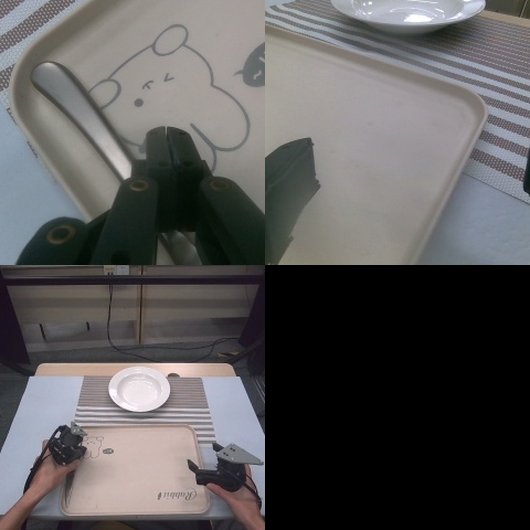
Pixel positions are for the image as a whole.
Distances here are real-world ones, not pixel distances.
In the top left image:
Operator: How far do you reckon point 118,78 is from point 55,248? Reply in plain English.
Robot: That's roughly 0.092 m.
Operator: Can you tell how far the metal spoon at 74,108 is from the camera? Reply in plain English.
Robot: Its depth is about 0.124 m.
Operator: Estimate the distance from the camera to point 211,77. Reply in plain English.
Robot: 0.120 m from the camera.
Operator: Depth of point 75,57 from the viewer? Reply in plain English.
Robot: Somewhere near 0.131 m.
